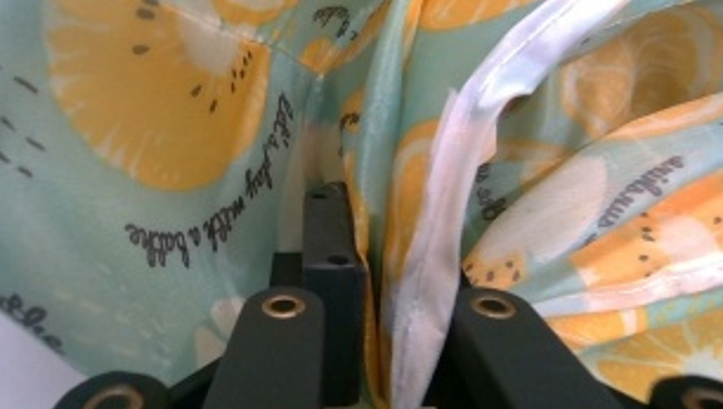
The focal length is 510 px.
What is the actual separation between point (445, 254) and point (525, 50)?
0.105 ft

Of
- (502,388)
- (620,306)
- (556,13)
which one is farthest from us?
(620,306)

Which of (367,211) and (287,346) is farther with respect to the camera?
(367,211)

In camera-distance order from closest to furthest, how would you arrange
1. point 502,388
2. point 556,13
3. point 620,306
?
point 502,388, point 556,13, point 620,306

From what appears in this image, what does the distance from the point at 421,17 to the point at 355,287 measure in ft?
0.147

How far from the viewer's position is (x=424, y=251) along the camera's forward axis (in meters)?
0.076

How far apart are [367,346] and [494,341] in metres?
0.025

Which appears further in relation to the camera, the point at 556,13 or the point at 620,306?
the point at 620,306

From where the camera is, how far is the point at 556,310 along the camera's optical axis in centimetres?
9.7

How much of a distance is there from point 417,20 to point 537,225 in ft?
0.141

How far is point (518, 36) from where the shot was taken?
7.7cm

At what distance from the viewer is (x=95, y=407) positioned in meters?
0.053

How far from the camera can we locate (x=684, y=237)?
0.333 feet

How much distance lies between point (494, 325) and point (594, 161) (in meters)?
0.049

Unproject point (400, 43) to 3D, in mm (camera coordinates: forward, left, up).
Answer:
(84, -6, 26)

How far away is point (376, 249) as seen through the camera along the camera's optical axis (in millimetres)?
85

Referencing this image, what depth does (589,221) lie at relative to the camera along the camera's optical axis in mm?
99

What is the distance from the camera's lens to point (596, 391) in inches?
2.26

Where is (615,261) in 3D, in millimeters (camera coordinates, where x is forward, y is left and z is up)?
(99, -46, -10)

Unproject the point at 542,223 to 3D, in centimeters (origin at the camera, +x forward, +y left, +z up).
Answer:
(9.7, -3.3, -0.3)

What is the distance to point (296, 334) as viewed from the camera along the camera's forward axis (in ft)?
0.207
